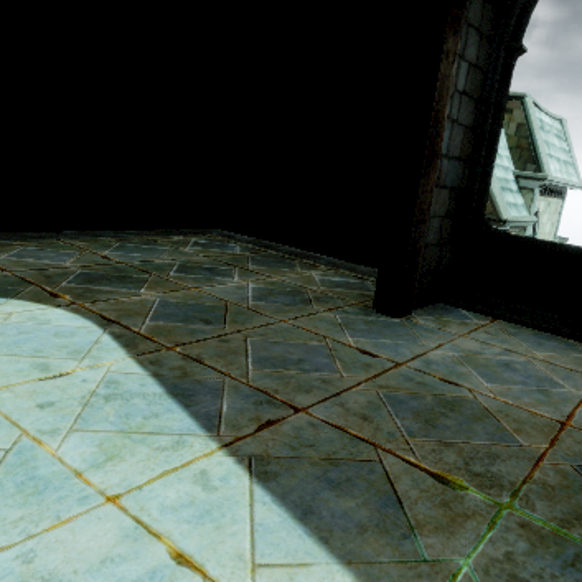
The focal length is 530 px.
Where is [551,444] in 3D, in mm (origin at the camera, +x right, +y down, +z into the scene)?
(1521, 898, 2946)

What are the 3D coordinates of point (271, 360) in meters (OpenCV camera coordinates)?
(-0.13, 0.50, 3.77)

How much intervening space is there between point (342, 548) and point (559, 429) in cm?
188

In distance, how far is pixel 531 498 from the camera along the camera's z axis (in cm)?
240

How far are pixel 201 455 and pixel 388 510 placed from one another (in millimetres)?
892

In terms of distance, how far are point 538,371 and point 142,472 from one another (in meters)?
3.20

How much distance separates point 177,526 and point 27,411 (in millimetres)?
1182

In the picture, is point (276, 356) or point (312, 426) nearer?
point (312, 426)

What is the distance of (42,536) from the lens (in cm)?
193

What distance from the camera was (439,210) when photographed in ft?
18.1

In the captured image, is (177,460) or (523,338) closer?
(177,460)

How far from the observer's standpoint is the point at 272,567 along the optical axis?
1.86 meters

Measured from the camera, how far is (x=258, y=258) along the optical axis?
7454 millimetres

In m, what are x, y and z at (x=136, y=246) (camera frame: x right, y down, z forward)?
(-2.03, -0.58, 7.21)

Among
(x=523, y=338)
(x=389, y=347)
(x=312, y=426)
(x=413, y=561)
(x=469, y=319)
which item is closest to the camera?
(x=413, y=561)

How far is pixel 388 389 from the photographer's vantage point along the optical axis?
3471mm

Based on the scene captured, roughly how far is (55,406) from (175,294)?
240 centimetres

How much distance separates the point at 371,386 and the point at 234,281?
2.82 meters

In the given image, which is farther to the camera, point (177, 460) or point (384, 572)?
point (177, 460)

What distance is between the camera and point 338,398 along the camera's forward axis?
129 inches

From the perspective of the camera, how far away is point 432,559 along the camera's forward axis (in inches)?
77.1

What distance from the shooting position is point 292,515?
215 centimetres

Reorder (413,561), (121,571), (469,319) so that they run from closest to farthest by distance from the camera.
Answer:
1. (121,571)
2. (413,561)
3. (469,319)
